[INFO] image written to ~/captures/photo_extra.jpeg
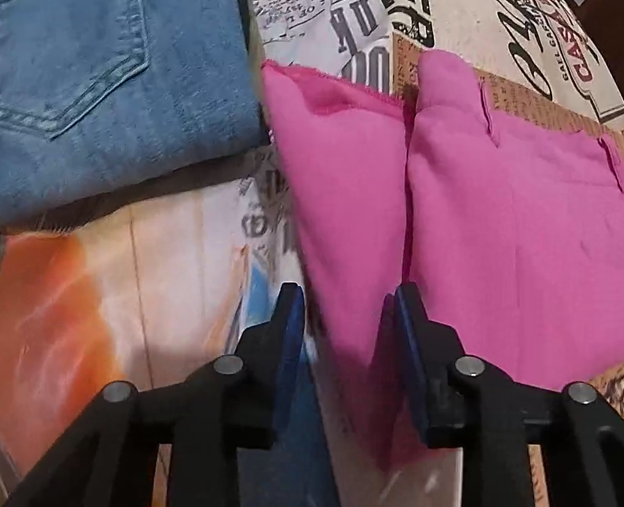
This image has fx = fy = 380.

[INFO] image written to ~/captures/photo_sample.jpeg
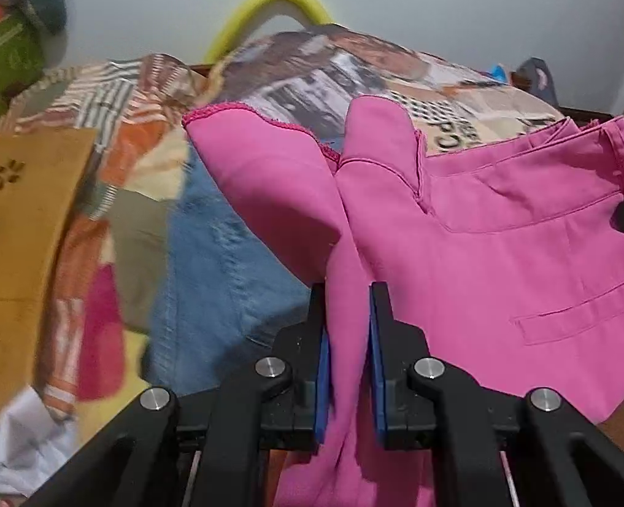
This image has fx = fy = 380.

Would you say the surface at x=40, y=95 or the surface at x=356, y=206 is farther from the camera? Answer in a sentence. The surface at x=40, y=95 is deeper.
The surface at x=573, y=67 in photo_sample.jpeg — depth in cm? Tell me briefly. About 145.8 cm.
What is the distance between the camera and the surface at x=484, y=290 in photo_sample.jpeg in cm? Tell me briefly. Somewhere near 14.7 cm.
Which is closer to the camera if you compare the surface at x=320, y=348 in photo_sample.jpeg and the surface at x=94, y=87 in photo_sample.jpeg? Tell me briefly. The surface at x=320, y=348 in photo_sample.jpeg, it seems.
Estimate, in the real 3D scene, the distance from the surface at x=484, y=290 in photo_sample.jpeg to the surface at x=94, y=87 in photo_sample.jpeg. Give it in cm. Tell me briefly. Estimated: 86.9 cm.
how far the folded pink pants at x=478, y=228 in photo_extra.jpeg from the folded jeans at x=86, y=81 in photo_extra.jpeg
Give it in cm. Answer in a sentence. My estimate is 18.4 cm.
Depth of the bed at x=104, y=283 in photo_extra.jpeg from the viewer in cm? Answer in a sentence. The bed at x=104, y=283 in photo_extra.jpeg sits about 15.3 cm away.
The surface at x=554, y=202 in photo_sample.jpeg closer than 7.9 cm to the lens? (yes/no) No
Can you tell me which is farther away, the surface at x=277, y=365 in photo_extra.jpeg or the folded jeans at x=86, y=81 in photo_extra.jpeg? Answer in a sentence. The folded jeans at x=86, y=81 in photo_extra.jpeg is deeper.
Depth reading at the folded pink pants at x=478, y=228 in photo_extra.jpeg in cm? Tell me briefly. Estimated at 13.0 cm.
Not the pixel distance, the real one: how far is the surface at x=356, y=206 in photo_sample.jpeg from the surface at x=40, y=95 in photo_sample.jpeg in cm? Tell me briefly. 91.7 cm
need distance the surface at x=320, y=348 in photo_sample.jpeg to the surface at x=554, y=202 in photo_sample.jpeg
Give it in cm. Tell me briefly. Straight line: 16.1 cm.
